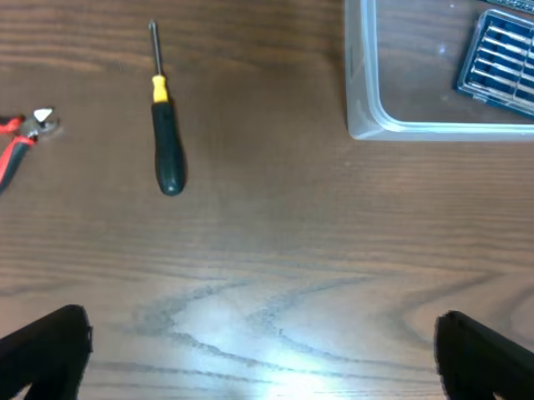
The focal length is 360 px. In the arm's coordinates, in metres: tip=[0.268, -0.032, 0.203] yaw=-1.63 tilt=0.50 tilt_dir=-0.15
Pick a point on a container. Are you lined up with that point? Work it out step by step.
Container: at (408, 35)
Going straight down, the gripper lands at: (249, 251)
Offset right in the image ≈ 0.138 m
Offset up in the image ≈ 0.192 m
Image right, in the arm's axes = (cos(yaw), sin(yaw)) = (cos(-1.63), sin(-1.63)) = (-0.059, -0.998)
Image up, in the arm's axes = (-sin(yaw), cos(yaw)) = (0.998, -0.059)
Move = offset right × image right + offset up × image up = 0.138 × (-0.059, -0.998) + 0.192 × (0.998, -0.059) = (0.183, -0.149) m
New position = tip + move = (0.268, -0.032) + (0.183, -0.149) = (0.451, -0.181) m
Distance to move = √(0.183² + (-0.149)²) = 0.236 m
Lined up (within 0.02 m)? 0.236 ≥ 0.02, so no
